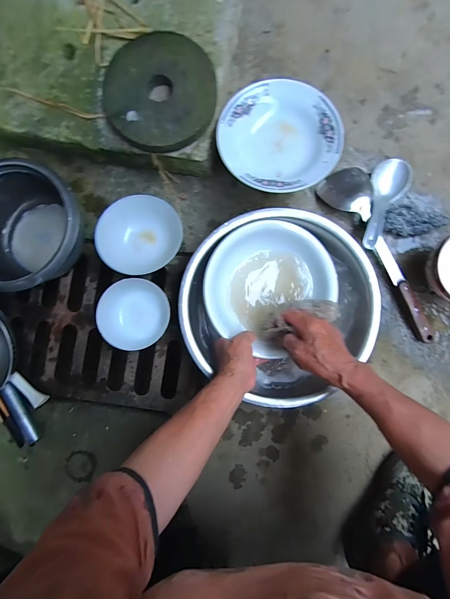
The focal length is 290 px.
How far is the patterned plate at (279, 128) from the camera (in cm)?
48.1
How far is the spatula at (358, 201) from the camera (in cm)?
54.7
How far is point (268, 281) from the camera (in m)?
0.47
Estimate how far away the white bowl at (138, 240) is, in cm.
54.5
